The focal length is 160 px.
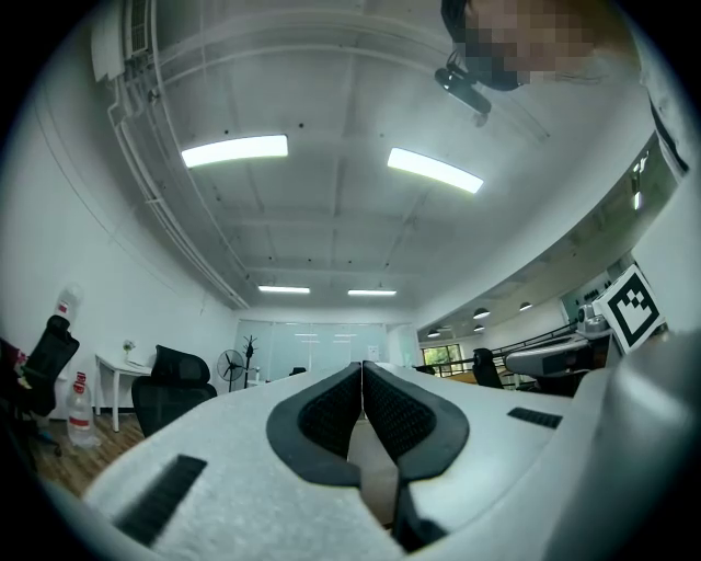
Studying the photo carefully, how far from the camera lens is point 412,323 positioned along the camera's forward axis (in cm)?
506.1

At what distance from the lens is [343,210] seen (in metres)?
3.043

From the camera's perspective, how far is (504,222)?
231.3cm

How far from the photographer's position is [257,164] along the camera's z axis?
206.1 cm

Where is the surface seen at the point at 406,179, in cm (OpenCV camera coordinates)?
(85.5, -172.6, 249.0)

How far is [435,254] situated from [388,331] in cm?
274.1

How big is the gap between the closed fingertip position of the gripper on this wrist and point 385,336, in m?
4.945

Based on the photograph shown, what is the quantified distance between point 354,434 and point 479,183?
2569mm

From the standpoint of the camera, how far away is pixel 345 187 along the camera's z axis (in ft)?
8.568

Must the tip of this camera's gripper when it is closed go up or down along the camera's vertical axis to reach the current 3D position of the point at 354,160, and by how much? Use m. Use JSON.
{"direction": "up", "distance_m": 1.886}

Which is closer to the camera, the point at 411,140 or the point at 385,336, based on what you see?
the point at 411,140

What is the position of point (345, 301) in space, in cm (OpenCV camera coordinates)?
(-33.4, 65.5, 507.5)

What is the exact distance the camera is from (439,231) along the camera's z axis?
142.23 inches

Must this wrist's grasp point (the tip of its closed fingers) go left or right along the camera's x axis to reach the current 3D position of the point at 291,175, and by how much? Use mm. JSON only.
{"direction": "left", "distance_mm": 1053}

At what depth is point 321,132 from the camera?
1775mm

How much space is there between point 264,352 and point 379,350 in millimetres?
3172

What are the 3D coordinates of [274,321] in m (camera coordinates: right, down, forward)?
(-2.351, 1.174, 4.396)

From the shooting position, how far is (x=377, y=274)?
14.865ft

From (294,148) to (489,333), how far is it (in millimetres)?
8339

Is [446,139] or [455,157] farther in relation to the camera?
[455,157]

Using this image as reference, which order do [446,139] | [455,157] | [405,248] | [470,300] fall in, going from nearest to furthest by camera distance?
[446,139] → [455,157] → [470,300] → [405,248]

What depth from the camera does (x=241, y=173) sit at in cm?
212.3

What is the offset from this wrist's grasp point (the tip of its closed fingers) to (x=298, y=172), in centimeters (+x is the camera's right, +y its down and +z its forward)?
(-93.2, -178.4, 218.2)

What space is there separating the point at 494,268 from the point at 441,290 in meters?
1.587

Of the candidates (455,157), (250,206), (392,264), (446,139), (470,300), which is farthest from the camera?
(392,264)

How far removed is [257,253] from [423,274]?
4682 mm

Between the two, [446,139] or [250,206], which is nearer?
[446,139]
